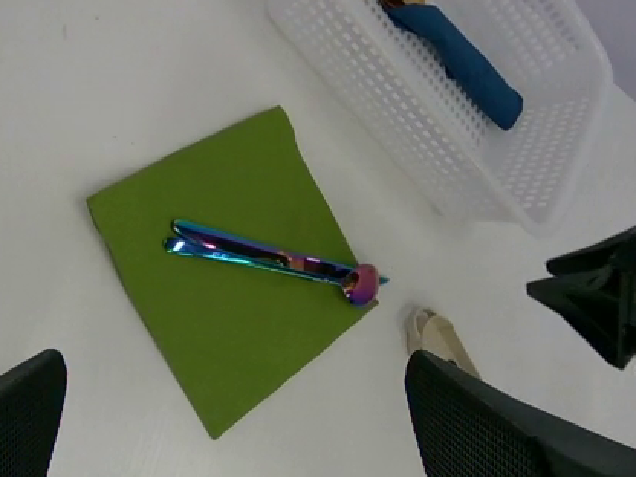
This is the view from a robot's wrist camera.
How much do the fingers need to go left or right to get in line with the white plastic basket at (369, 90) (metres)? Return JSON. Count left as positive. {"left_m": -0.109}
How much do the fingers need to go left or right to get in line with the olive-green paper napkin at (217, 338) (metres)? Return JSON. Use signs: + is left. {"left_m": 0.017}
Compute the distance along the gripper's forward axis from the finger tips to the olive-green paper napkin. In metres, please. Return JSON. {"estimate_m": 0.182}
